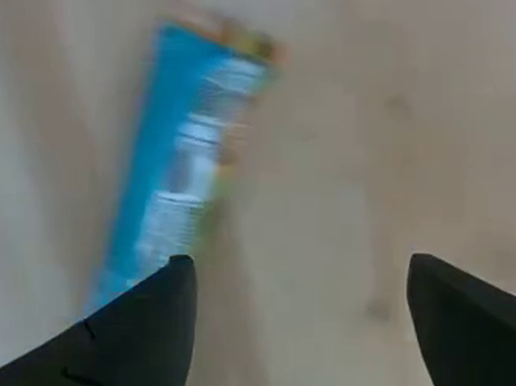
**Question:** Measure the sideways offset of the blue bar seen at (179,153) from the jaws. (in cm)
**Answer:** 3.4 cm left.

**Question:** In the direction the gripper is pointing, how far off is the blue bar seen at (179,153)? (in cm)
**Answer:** Approximately 3.8 cm.

